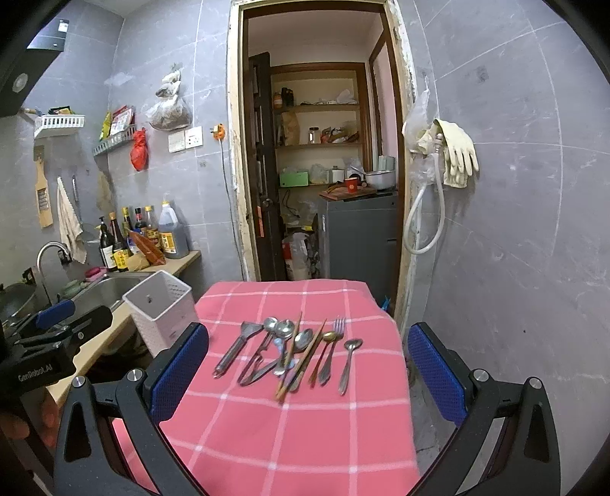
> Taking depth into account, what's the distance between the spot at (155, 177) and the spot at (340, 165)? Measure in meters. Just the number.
1.68
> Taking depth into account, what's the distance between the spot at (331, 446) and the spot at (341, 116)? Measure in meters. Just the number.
2.36
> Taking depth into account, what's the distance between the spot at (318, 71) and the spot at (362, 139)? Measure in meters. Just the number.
0.80
